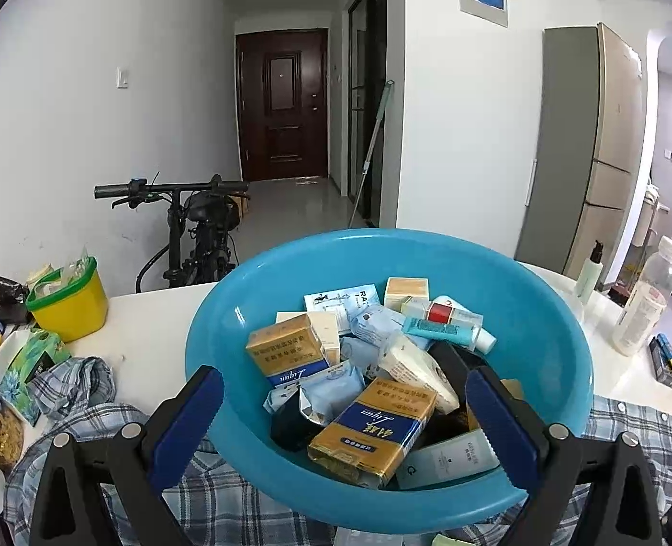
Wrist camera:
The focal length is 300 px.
Operator: how far away is the spot at pixel column 209, row 391 from the camera in this shot
I need it in metres. Digits only.
Robot: 0.1
Operator: What is the true 3D distance from the spot at pixel column 257, row 179 to the spot at pixel column 448, row 458? I need it in metres. Digits only.
Robot: 4.2
Operator: If I'm looking through this camera, how far away is the spot at pixel column 298, row 215? I need it in metres. Digits only.
Robot: 2.9
Operator: Estimate the distance that separates the spot at pixel column 244, row 60 and the spot at pixel column 400, row 466. I need it in metres. Digits only.
Robot: 4.2
